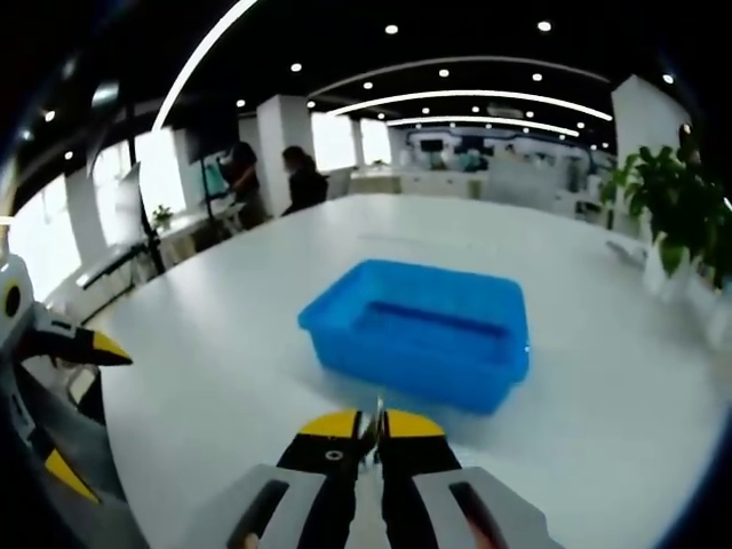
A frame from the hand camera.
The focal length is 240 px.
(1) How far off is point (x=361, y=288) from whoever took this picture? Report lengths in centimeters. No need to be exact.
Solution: roughly 26cm
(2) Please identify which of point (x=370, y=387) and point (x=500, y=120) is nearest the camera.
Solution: point (x=370, y=387)
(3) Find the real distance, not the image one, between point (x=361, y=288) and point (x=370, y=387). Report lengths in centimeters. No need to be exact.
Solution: roughly 11cm
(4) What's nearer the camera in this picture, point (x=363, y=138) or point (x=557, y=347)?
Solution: point (x=557, y=347)
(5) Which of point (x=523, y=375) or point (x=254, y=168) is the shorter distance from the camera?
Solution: point (x=523, y=375)
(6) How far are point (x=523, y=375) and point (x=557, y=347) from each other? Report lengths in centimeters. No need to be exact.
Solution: roughly 13cm
